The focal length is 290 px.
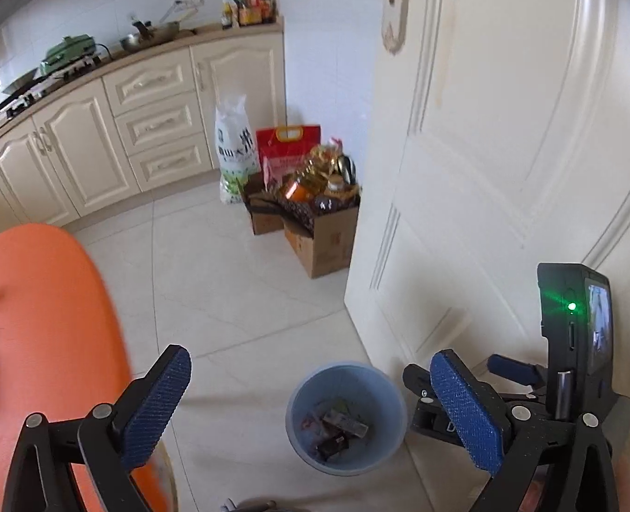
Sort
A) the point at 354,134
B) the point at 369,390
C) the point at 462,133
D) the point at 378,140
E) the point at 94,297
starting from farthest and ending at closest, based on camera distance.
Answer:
the point at 354,134 > the point at 369,390 > the point at 378,140 > the point at 462,133 > the point at 94,297

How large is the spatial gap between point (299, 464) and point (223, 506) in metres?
0.250

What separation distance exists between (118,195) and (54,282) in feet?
4.751

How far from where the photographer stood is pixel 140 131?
1.127 meters

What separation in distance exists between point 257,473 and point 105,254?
3.848 ft

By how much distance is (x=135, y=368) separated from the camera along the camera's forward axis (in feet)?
2.678

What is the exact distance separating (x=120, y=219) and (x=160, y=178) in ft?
1.056

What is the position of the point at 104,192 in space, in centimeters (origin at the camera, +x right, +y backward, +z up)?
(-109.4, -123.9, 34.7)

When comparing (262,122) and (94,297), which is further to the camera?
(262,122)

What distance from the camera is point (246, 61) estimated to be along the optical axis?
3.623ft

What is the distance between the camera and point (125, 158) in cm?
118.0

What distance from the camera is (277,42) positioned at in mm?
1084

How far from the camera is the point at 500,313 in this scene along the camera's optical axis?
318mm

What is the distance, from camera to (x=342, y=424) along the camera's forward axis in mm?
668

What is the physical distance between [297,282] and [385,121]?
0.713m

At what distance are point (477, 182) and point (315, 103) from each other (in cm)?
89.3

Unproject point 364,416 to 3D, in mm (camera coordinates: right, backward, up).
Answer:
(130, -677, -409)

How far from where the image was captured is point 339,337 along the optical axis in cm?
92.0

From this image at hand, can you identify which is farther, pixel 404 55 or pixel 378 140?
pixel 378 140

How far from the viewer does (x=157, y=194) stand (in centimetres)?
139.8

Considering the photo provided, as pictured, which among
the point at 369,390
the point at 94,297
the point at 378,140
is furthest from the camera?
the point at 369,390

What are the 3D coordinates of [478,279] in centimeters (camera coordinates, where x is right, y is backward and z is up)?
(21.6, -35.0, -2.9)

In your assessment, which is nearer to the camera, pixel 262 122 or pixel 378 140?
pixel 378 140
